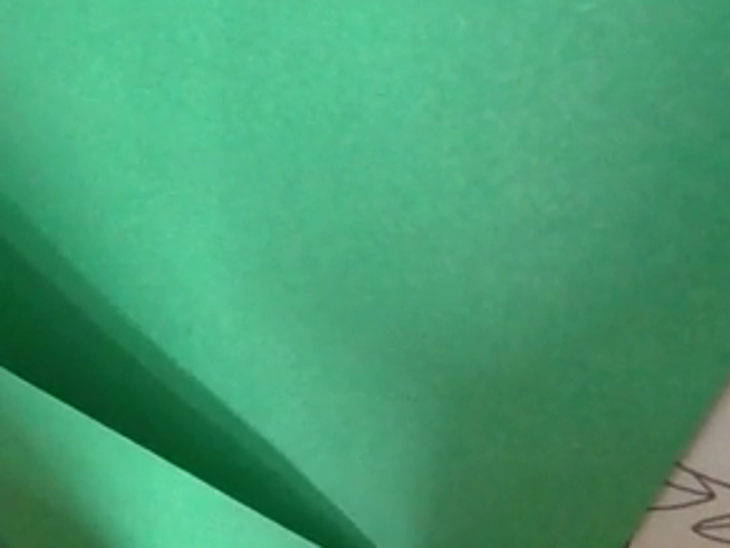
> Which is closest to the camera between the paper at x=458, y=82 and the surface at x=147, y=349?
the paper at x=458, y=82
> depth from camera for the surface at x=1, y=274
10.8 centimeters
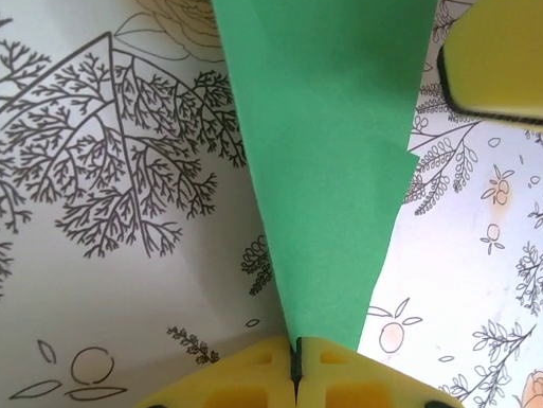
> Which is closest to the camera between the surface at x=488, y=297 and the paper at x=327, y=163?
the paper at x=327, y=163
> depth from camera for the surface at x=250, y=209
9.8 centimeters
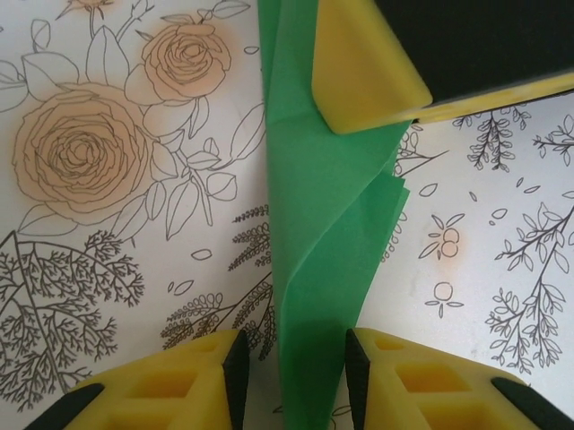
> depth from camera for the bright green paper at x=328, y=207
9.7 centimeters
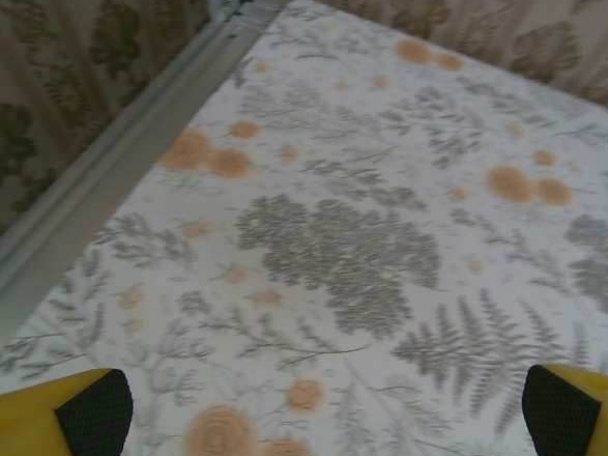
> depth from camera for the surface at x=222, y=180
32.7 centimeters
